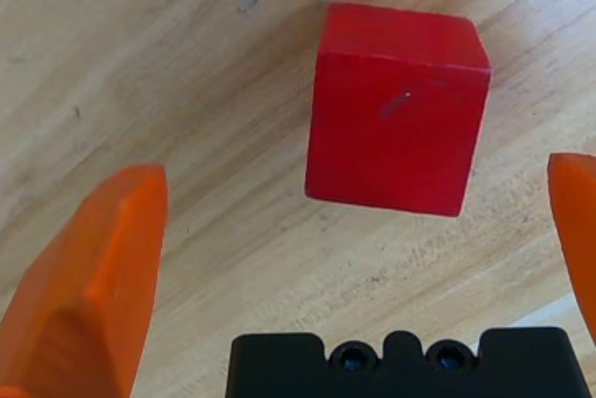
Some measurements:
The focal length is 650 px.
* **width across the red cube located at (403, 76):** 4cm.
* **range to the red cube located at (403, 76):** 15cm.
